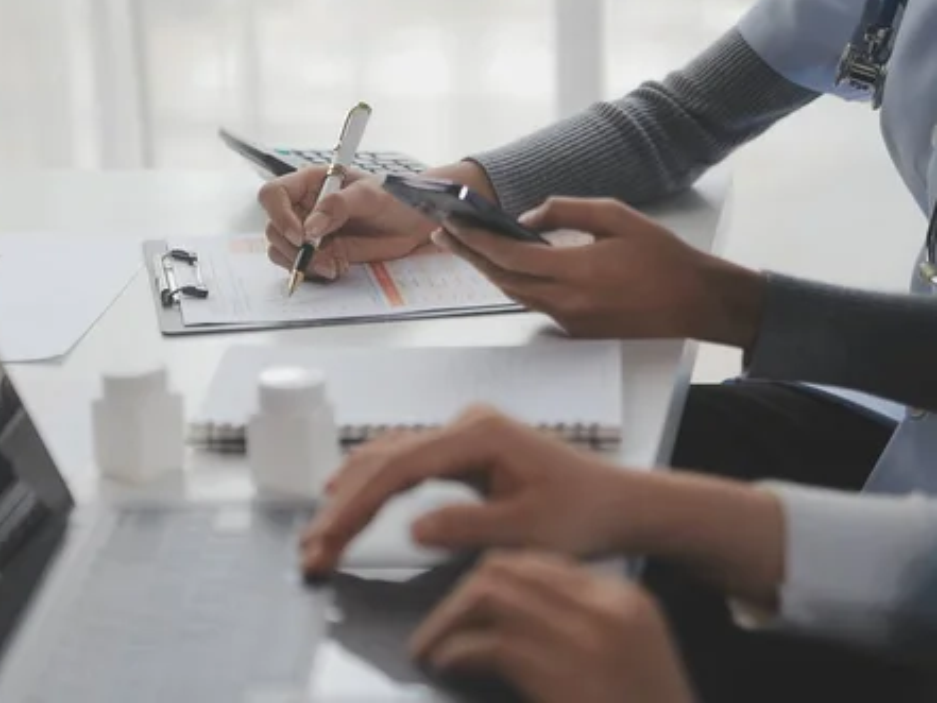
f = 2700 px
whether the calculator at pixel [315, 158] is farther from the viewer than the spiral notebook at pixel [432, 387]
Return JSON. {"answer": true}
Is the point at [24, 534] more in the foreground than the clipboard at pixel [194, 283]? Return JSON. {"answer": true}
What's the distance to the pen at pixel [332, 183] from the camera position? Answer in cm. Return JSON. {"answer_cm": 184.2}
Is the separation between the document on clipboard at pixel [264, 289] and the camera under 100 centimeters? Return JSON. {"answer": false}
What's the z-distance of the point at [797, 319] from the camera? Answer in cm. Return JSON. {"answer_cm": 165.6}
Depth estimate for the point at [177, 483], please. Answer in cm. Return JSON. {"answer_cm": 148.7}
